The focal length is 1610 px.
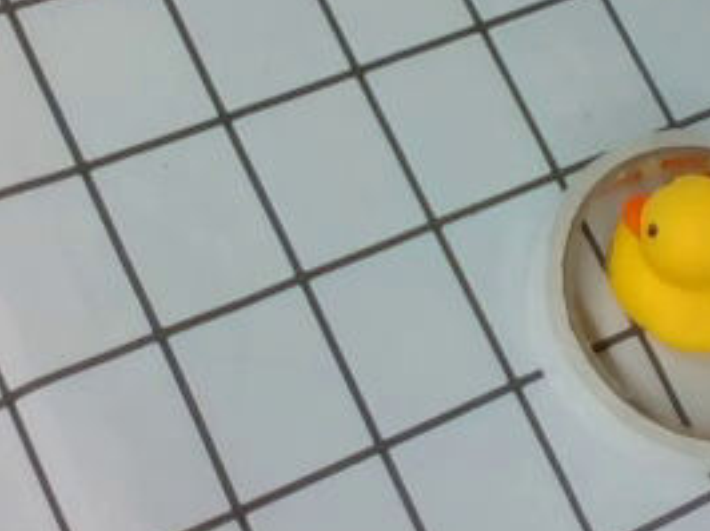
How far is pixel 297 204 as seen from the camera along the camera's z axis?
1.403 feet

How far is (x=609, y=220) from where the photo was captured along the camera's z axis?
0.439 metres

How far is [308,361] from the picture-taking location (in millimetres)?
416

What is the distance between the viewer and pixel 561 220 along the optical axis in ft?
1.399

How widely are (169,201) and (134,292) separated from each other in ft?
0.085

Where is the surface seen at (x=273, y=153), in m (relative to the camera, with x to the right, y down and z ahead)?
(-0.022, -0.030, 0.431)

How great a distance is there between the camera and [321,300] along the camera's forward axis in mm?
421

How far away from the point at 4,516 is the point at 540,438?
0.444 feet

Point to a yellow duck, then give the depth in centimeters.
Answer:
(700, 265), 40.5 centimeters

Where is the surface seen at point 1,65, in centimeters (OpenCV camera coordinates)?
(-9.2, -5.2, 42.4)

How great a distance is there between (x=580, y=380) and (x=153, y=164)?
0.124 metres

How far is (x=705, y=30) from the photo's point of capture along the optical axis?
0.468 metres

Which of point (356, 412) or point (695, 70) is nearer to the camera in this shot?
point (356, 412)

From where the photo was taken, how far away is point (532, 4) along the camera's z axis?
45.9 cm

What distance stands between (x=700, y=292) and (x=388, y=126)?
0.313 ft

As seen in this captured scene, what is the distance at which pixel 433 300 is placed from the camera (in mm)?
427

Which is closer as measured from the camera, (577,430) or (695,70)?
(577,430)

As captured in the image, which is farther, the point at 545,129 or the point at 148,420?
the point at 545,129

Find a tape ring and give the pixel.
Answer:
(580,345)
